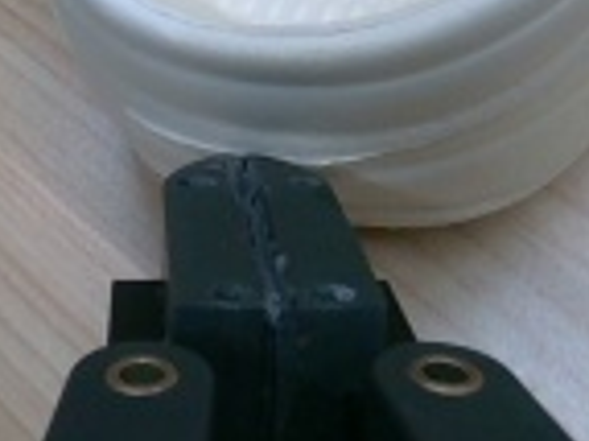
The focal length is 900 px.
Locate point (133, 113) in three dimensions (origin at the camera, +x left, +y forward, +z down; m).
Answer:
(0.021, 0.114, -0.014)

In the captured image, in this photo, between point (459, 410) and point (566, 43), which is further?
point (566, 43)

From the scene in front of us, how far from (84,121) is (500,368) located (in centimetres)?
9.4

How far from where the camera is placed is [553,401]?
12.7 cm

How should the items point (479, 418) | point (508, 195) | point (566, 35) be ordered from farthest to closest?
1. point (508, 195)
2. point (566, 35)
3. point (479, 418)

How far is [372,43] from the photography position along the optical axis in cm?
8.9

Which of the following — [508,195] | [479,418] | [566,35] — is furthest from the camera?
[508,195]

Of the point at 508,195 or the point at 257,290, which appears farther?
the point at 508,195

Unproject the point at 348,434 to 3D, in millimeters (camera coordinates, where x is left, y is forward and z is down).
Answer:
(-4, 80, 19)

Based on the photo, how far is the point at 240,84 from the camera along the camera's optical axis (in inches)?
3.75

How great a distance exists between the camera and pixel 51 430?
0.210 feet

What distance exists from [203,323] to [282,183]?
0.077 feet

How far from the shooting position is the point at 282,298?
78 mm

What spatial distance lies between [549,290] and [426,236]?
1.9 cm

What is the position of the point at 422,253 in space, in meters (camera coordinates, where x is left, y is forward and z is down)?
(-0.018, 0.137, 0.005)

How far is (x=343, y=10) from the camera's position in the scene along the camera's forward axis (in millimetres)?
101

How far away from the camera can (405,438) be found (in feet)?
0.225

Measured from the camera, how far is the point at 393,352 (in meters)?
0.078

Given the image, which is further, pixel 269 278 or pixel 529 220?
pixel 529 220

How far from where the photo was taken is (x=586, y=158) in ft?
0.462

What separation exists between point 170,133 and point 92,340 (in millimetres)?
41
